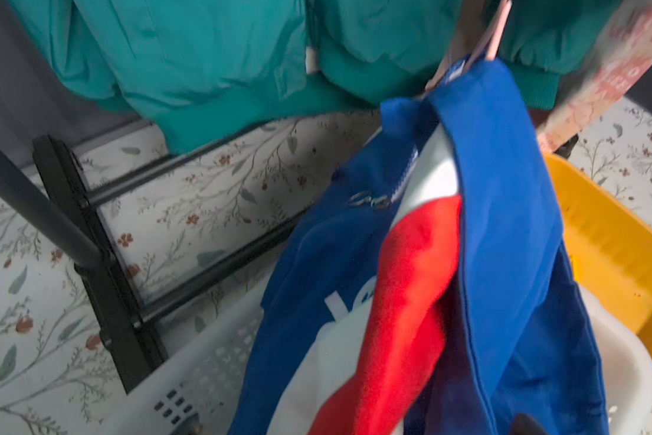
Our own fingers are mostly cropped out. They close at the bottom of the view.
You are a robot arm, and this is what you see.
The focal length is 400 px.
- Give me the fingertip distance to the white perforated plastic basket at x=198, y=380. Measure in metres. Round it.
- Around 0.24 m to the white perforated plastic basket at x=198, y=380.
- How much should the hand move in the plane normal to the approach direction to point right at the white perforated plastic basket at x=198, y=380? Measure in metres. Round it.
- Aligning the claw with the white perforated plastic basket at x=198, y=380 in the tool frame takes 0.11 m left and 0.15 m down.
